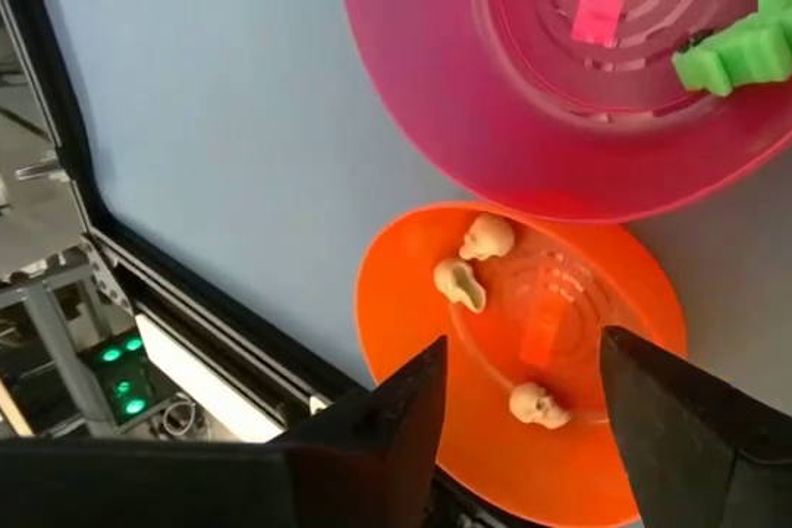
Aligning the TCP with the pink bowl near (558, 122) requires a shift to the right.
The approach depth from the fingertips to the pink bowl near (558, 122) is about 55 mm.
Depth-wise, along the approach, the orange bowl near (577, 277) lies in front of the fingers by 60 mm.
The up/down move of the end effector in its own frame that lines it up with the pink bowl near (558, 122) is 48 mm up.
